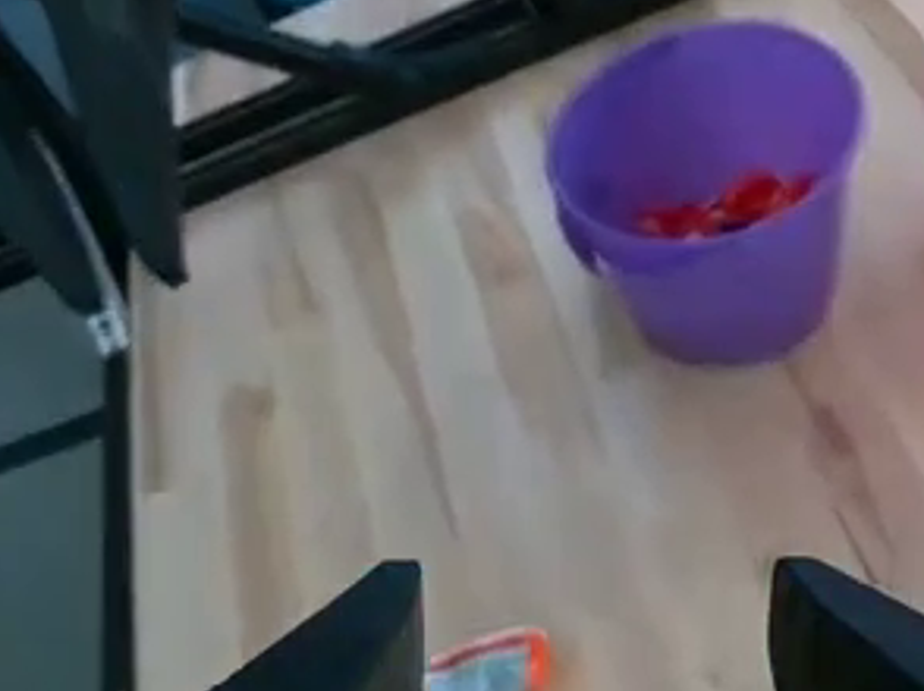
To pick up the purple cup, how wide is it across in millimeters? around 141 mm
